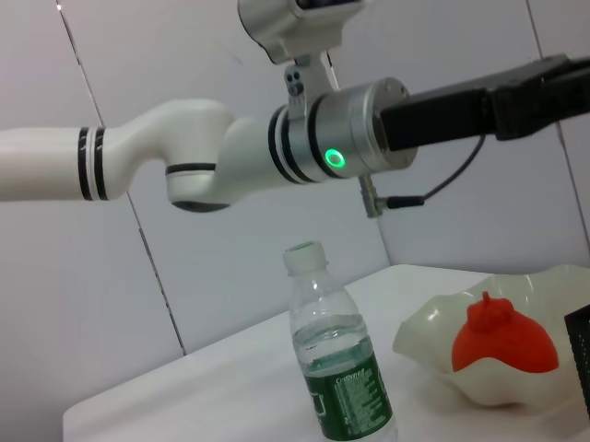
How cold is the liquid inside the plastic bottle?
The photo can't show the liquid's temperature.

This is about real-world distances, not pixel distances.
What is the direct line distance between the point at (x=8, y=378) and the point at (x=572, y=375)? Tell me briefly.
~70.4 centimetres

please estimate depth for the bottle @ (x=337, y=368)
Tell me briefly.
Roughly 41.7 centimetres from the viewpoint.

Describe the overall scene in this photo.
A white robot arm with a glowing green light reaches across the view above a white table. On the table are a clear plastic bottle with a green label and a pale, wavy-edged bowl holding a red object. Plain light-grey panels stand in the background.

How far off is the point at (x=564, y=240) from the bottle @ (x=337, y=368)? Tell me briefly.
That's roughly 41.6 centimetres.

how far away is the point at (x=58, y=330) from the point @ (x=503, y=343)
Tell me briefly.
Looks like 61.5 centimetres.

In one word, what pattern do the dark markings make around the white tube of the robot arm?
Stripes

